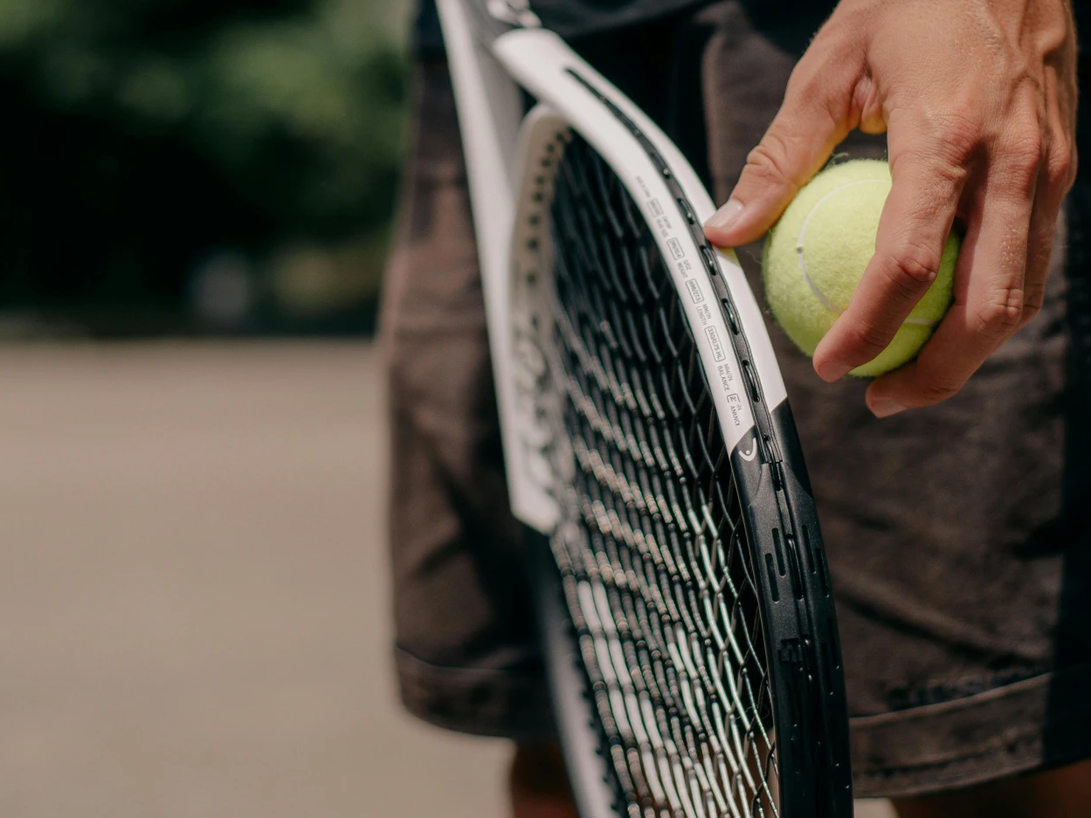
Depth estimate for the tennis ball at (840, 260), please. Give it in millimetres. 859 millimeters.
Depth estimate for the tennis racket, please. Give it in millimetres. 981 millimeters.
Depth estimate for the black racket rim at (799, 758), please. Give it in millimetres. 814 millimeters.
Depth estimate for the racket strings, please. Give it in millimetres. 976 millimeters.
Depth estimate for pixel (1048, 491), please. Give it in millimetres. 937 millimeters.
Depth estimate for pixel (1068, 565), please. Give it in millimetres. 935 millimeters.
